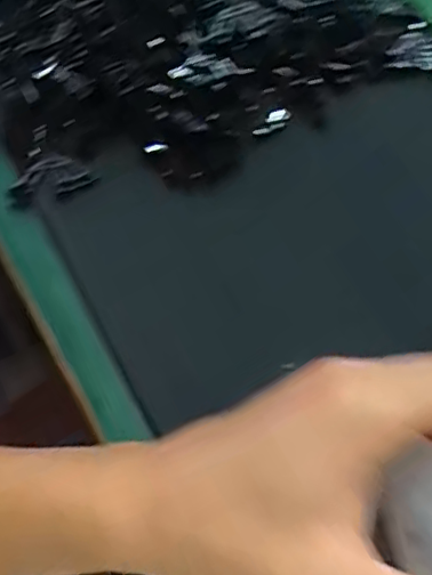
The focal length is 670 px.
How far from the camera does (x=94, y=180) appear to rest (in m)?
0.393

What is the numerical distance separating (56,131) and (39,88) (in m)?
0.034

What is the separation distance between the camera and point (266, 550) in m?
0.216

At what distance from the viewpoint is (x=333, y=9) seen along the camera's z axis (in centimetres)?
43.1

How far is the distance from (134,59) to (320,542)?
290 mm

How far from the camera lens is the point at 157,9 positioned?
403 mm

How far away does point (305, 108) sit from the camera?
41.8cm

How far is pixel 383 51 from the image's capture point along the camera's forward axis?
1.432 feet

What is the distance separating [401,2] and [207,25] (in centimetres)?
14.3

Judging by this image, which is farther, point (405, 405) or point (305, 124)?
point (305, 124)

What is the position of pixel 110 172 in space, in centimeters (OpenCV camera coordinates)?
(-6.4, -7.0, 39.7)

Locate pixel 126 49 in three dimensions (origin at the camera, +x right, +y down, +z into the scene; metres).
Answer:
(-0.055, -0.148, 0.396)

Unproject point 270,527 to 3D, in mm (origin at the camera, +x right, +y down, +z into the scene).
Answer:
(15, 68, 215)

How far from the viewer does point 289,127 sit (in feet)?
1.380

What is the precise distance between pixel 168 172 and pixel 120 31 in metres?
0.097

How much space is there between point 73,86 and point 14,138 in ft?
0.161

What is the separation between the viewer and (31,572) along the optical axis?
270 millimetres

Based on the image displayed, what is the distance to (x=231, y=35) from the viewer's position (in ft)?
1.320

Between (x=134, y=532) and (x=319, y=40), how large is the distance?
0.326 metres
